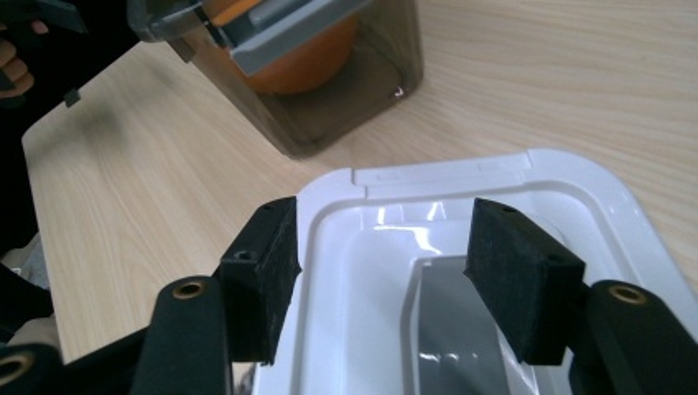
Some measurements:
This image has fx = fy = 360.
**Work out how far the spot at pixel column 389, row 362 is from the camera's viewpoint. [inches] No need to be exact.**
Roughly 6 in

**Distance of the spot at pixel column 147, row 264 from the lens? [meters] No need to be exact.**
Roughly 0.27 m

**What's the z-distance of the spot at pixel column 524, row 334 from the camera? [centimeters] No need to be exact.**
Roughly 8 cm

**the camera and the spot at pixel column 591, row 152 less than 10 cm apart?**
No

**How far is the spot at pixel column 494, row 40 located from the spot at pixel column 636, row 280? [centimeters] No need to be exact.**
Roughly 20 cm

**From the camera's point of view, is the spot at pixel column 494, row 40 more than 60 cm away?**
No

